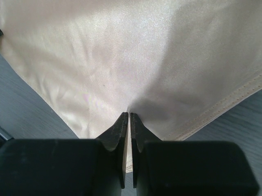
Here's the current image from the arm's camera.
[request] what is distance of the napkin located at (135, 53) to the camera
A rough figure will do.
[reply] 126 mm.
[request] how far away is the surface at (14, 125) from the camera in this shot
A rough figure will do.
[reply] 349 mm.
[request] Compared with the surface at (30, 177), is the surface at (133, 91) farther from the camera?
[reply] Yes.
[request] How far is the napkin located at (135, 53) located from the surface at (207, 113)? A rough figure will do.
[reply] 70 mm.
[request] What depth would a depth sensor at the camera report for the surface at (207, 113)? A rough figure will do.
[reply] 116 mm.
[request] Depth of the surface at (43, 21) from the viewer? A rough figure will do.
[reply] 167 mm.
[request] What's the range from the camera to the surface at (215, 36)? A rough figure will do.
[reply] 95 mm.
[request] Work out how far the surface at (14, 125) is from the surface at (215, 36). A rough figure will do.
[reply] 411 mm.
